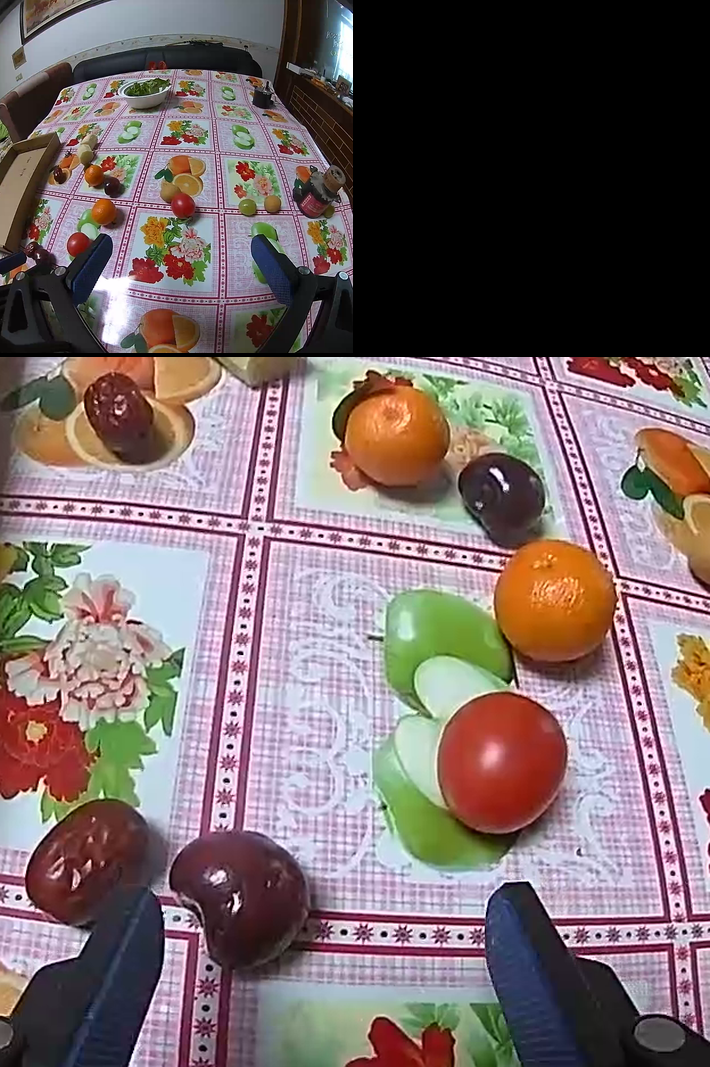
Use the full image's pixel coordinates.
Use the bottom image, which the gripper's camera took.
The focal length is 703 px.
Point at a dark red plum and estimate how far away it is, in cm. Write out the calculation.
Position in the image: (239, 898)
Edges: (209, 833), (281, 954)
Span in the image = sqrt((281 - 209)^2 + (954 - 833)^2) = 141 px
Actual span: about 3.0 cm
Depth = focal length * actual span / span in the image = 703 * 3.0 / 141 = 15.0 cm
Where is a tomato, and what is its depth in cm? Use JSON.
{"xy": [499, 761], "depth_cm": 15.8}
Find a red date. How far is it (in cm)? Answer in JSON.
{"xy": [82, 875], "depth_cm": 14.1}
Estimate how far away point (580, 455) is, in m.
0.26
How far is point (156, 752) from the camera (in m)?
0.17
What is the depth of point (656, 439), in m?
0.28
